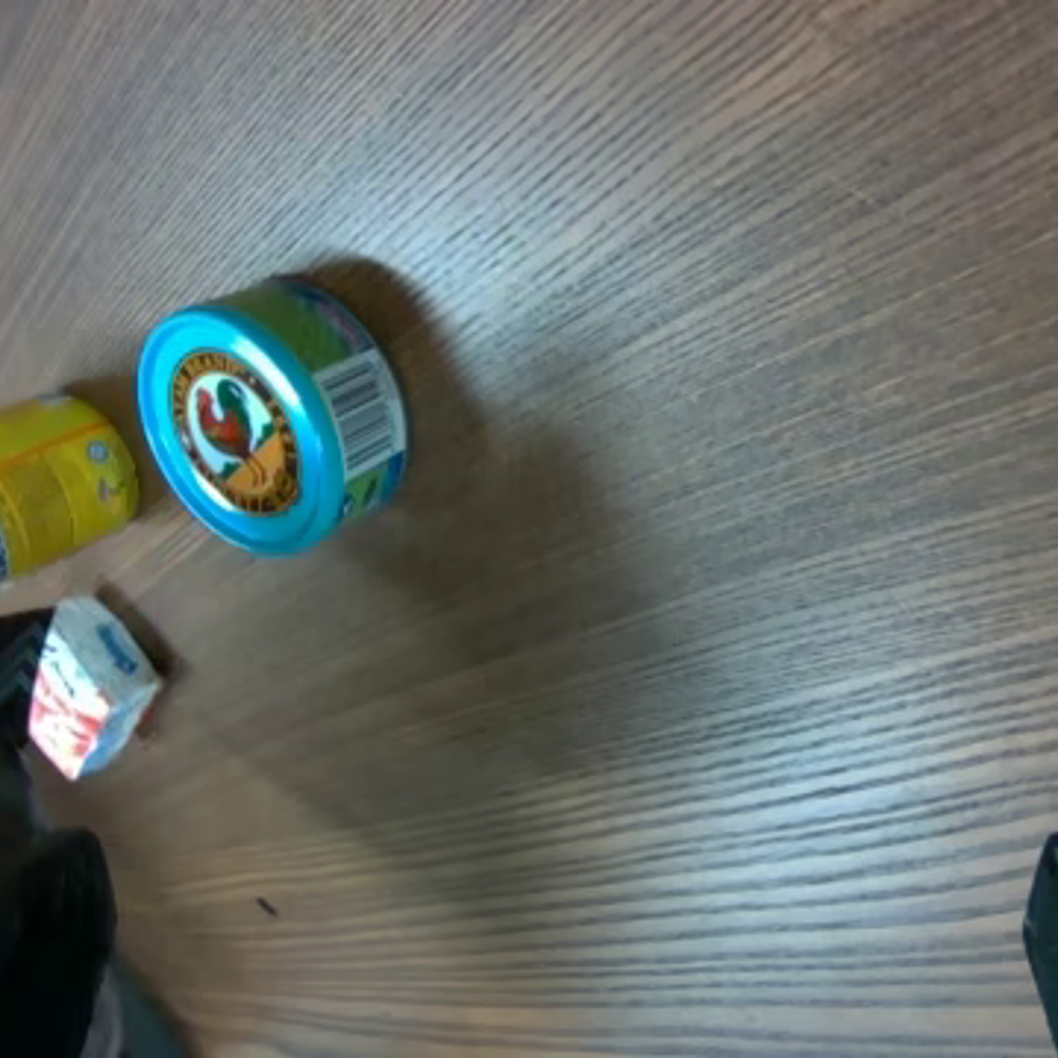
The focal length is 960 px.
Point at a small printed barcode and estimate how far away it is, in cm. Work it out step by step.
Pixel: (354, 380)
Endpoints: (346, 362), (373, 462)
Size in pixels = √((373 - 346)² + (462 - 362)²) = 104 px
True size ≈ 2.7 cm
Depth = focal length × true size / size in pixels = 960 × 2.7 / 104 = 24.9 cm
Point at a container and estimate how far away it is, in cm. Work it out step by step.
Pixel: (274, 424)
Endpoints: (215, 300), (331, 531)
Size in pixels = √((331 - 215)² + (531 - 300)²) = 258 px
True size ≈ 6.7 cm
Depth = focal length × true size / size in pixels = 960 × 6.7 / 258 = 24.9 cm
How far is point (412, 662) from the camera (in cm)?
31.6
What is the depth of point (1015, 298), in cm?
17.9
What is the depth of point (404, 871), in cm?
37.4
